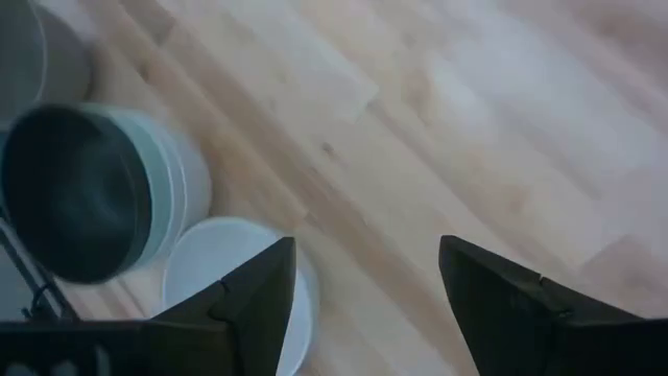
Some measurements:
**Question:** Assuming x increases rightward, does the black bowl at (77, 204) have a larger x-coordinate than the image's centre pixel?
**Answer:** no

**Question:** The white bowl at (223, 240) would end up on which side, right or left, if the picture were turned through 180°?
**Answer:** right

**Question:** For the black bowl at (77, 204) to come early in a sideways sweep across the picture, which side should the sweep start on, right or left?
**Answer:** left

